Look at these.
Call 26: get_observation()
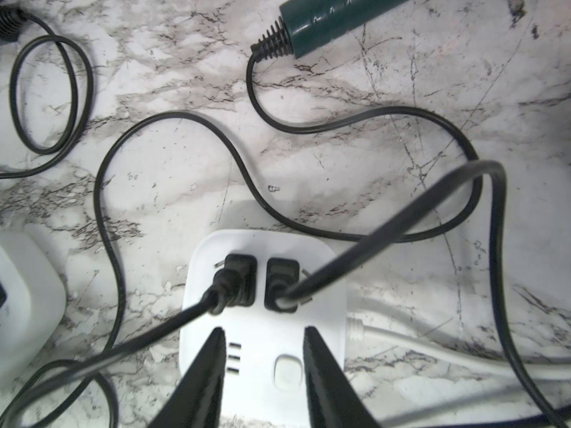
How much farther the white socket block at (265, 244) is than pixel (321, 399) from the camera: 3.0 inches.
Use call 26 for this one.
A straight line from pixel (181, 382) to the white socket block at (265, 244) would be 3.4 inches long.
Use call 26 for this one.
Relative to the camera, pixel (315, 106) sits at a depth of 7.2 inches.
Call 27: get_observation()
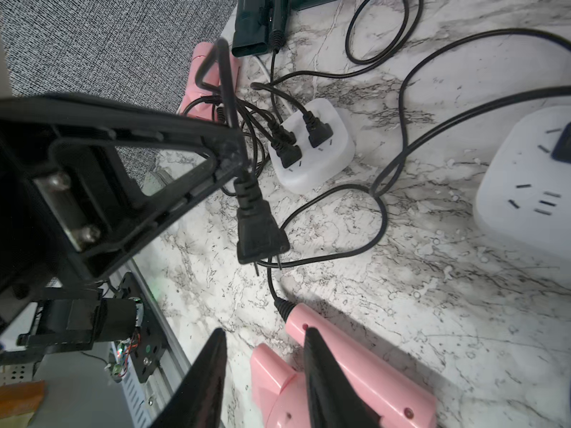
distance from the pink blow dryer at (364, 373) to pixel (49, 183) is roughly 8.8 inches
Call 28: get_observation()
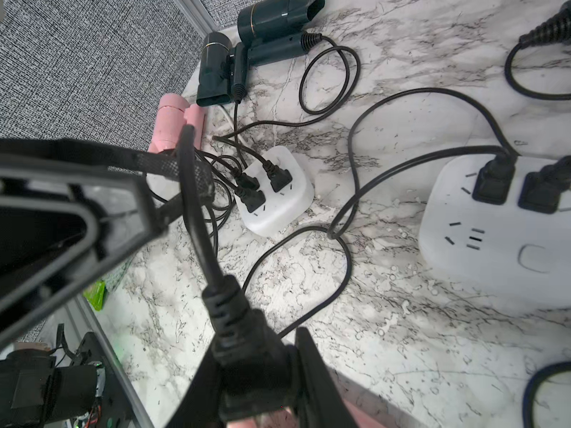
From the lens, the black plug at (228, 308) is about 2.8 inches away.
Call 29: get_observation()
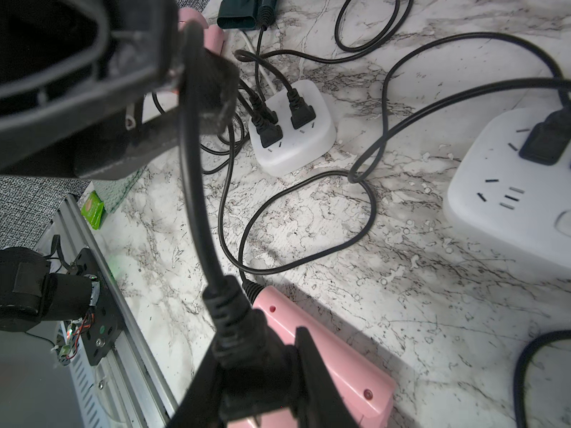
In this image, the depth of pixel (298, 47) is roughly 14.4 inches.
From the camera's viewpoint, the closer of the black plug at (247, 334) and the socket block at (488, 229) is the black plug.
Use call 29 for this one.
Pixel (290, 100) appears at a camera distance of 9.8 inches.
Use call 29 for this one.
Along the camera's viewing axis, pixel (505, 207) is 7.1 inches out.
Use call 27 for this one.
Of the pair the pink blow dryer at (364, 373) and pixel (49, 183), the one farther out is the pink blow dryer at (364, 373).
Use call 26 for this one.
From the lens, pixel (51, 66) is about 8.5 inches away.
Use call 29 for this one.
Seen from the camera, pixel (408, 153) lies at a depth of 9.9 inches.
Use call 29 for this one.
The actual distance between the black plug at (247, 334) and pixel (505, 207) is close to 7.9 inches.
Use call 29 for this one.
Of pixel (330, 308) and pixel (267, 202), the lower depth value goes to pixel (330, 308).
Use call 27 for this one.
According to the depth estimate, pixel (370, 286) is 9.6 inches from the camera.
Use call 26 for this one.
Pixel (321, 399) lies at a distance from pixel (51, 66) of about 13.4 inches.
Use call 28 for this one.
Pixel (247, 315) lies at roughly 2.9 inches from the camera.
